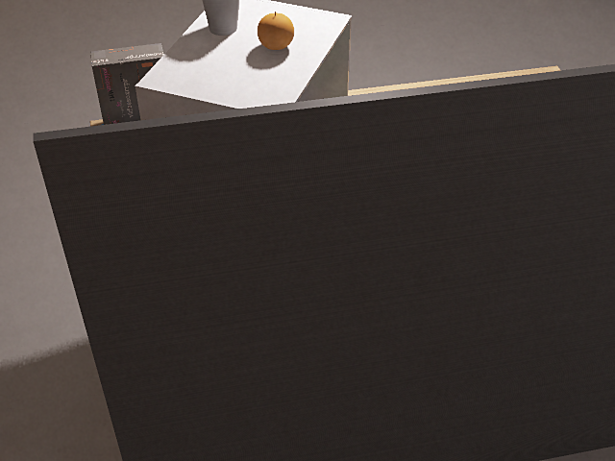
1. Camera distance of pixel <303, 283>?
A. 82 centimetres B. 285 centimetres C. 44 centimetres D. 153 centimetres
D.
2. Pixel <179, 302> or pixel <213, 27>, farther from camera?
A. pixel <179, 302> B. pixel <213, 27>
B.
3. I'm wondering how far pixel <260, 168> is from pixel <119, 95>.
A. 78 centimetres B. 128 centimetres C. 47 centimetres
A.
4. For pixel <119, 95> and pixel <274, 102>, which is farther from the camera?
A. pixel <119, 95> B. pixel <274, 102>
A.
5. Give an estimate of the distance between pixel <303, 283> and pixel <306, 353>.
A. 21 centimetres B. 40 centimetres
A.
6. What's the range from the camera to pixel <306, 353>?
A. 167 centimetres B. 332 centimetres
A.
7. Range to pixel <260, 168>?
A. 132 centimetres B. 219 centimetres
A.
